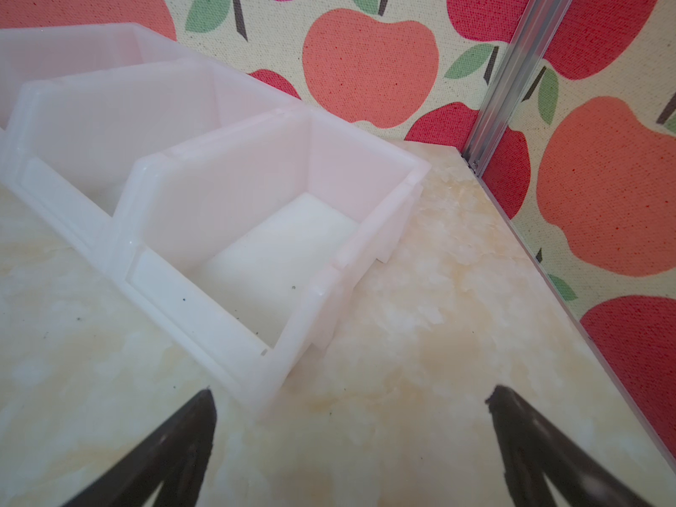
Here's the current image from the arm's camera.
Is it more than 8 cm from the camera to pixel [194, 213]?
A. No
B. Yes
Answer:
B
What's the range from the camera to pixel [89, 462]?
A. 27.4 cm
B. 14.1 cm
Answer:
B
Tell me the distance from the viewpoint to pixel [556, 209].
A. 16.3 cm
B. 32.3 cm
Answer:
B
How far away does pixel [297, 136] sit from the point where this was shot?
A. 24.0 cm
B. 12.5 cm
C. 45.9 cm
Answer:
A
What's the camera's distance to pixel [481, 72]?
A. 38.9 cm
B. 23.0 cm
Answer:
A
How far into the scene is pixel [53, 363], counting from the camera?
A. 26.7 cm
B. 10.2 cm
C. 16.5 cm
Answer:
C
